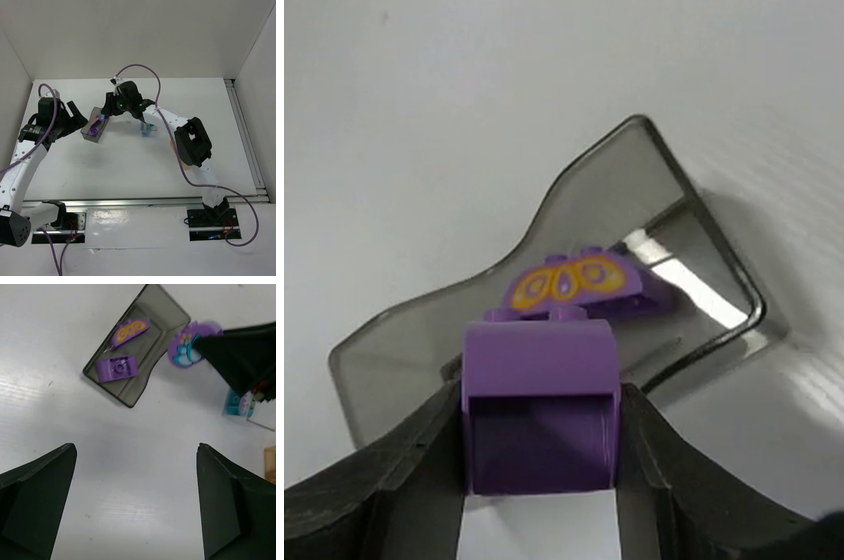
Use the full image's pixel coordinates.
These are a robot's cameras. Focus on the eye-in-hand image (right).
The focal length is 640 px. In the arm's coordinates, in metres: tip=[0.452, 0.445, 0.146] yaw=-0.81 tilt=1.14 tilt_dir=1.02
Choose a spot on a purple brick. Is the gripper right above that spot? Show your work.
Purple brick: pixel (538, 403)
Going straight down, the gripper lands at: (542, 398)
Gap right in the picture ≈ 0.009 m
Gap up in the picture ≈ -0.003 m
Picture right, in the arm's axes = (cos(yaw), sin(yaw)) = (cos(-0.81), sin(-0.81)) = (0.689, -0.724)
Picture up, in the arm's axes = (-sin(yaw), cos(yaw)) = (0.724, 0.689)
Move = gap right * picture right + gap up * picture up = 0.009 * (0.689, -0.724) + (-0.003) * (0.724, 0.689) = (0.004, -0.009) m
Target = tip + move = (0.452, 0.445) + (0.004, -0.009) = (0.456, 0.436) m
Distance to move = sqrt(0.004^2 + (-0.009)^2) = 0.010 m
Lined up (within 0.02 m)? 0.010 < 0.02, so yes
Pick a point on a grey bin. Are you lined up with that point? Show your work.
Grey bin: pixel (398, 362)
Going straight down, the gripper lands at: (542, 398)
Gap right in the picture ≈ -0.121 m
Gap up in the picture ≈ 0.025 m
Picture right, in the arm's axes = (cos(yaw), sin(yaw)) = (cos(-0.81), sin(-0.81)) = (0.689, -0.724)
Picture up, in the arm's axes = (-sin(yaw), cos(yaw)) = (0.724, 0.689)
Move = gap right * picture right + gap up * picture up = -0.121 * (0.689, -0.724) + 0.025 * (0.724, 0.689) = (-0.065, 0.105) m
Target = tip + move = (0.452, 0.445) + (-0.065, 0.105) = (0.387, 0.550) m
Distance to move = sqrt((-0.065)^2 + 0.105^2) = 0.123 m
Lined up (within 0.02 m)? 0.123 >= 0.02, so no
